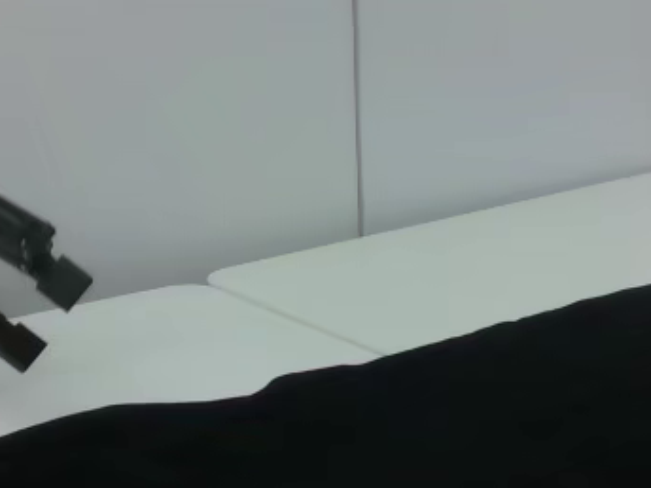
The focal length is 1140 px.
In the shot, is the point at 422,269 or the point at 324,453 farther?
the point at 422,269

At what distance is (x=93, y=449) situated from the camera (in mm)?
553

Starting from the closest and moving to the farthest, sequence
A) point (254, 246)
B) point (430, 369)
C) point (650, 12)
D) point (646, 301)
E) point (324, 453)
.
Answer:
point (324, 453) < point (430, 369) < point (646, 301) < point (254, 246) < point (650, 12)

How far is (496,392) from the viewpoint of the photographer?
619mm

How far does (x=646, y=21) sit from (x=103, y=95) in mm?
549

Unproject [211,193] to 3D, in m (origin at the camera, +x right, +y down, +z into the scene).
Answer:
(-0.091, -0.040, 0.905)

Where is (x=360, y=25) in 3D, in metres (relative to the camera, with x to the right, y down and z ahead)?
(0.028, -0.178, 0.943)

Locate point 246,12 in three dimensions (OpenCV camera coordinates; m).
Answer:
(-0.061, -0.179, 0.886)

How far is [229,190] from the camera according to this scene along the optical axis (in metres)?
0.91

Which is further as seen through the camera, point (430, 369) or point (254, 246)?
point (254, 246)

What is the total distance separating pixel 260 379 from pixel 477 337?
0.463ft

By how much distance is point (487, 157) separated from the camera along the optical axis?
104.5 cm

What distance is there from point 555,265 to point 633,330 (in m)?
0.16

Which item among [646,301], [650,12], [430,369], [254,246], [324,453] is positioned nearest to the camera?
[324,453]

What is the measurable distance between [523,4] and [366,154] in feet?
0.66

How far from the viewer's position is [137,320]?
2.544ft

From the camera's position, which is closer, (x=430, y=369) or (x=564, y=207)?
(x=430, y=369)

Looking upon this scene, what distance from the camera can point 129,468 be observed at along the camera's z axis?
532 mm

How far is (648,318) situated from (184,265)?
0.36 m

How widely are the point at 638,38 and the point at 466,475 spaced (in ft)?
2.29

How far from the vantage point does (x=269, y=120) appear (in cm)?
91.7

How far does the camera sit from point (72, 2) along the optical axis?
2.673 feet

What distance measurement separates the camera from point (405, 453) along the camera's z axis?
1.795 feet
